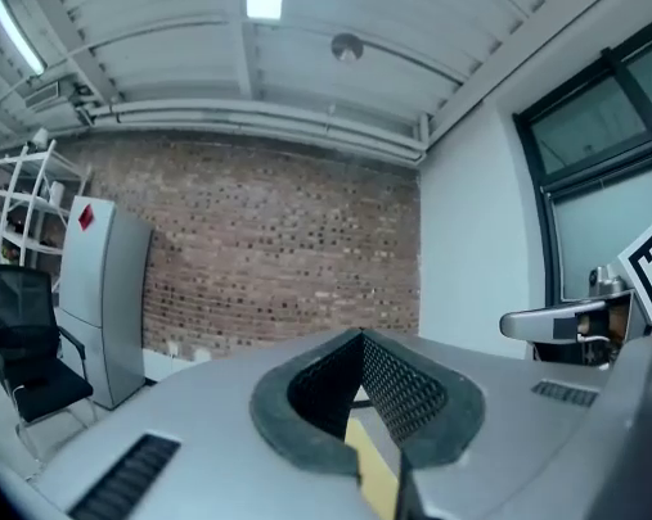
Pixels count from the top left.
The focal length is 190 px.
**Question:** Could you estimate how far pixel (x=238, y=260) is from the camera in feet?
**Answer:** 5 feet

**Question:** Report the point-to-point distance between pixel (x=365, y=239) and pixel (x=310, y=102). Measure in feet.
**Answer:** 5 feet

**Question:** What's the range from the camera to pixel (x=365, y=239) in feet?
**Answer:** 6 feet

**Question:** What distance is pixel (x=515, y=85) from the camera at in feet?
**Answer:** 2 feet

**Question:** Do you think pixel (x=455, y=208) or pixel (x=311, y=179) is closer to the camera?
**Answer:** pixel (x=455, y=208)

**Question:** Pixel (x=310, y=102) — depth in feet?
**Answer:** 5 feet

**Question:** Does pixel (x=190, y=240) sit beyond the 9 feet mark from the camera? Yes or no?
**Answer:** no

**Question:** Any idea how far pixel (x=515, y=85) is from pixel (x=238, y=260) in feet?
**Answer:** 8 feet

